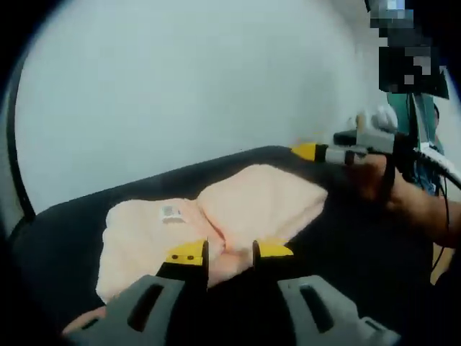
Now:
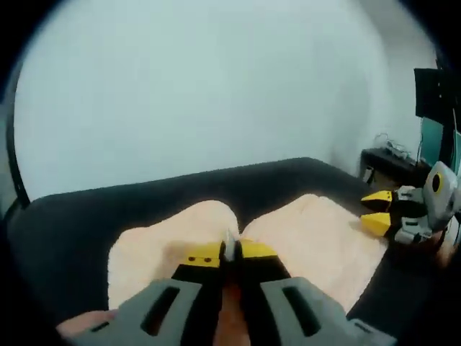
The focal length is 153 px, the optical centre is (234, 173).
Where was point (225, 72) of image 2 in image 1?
[187, 87]
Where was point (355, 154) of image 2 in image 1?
[326, 138]
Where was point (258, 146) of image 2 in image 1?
[222, 142]
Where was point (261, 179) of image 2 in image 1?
[223, 166]
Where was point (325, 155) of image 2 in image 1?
[290, 143]
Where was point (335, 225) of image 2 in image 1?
[266, 182]
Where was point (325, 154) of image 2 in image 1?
[290, 142]
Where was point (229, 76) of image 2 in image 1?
[190, 90]
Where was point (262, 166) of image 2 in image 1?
[227, 158]
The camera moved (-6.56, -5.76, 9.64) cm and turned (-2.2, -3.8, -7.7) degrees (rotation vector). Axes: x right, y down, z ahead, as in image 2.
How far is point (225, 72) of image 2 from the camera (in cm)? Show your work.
Same point in image 1: (187, 87)
Lens distortion: too large to triangulate
Estimated depth ≈ 34.7 cm
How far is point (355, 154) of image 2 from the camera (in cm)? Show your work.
Same point in image 1: (326, 138)
Lens distortion: too large to triangulate
Estimated depth ≈ 74.5 cm
